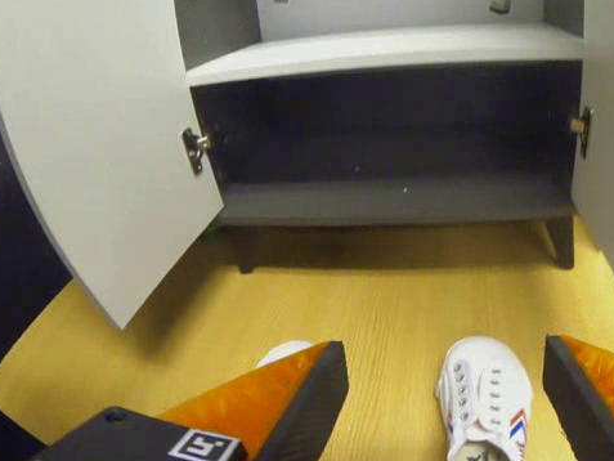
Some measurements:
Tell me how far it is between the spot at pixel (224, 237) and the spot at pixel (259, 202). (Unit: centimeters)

It comes to 19.4 centimeters.

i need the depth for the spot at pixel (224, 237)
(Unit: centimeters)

Estimated at 72.6 centimeters.

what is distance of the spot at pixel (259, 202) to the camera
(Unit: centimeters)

Close to 56.0 centimeters.

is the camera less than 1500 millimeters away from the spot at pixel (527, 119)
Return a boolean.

True

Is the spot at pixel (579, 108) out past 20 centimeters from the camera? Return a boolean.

True

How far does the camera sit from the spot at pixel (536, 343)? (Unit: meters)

Approximately 0.400 meters.

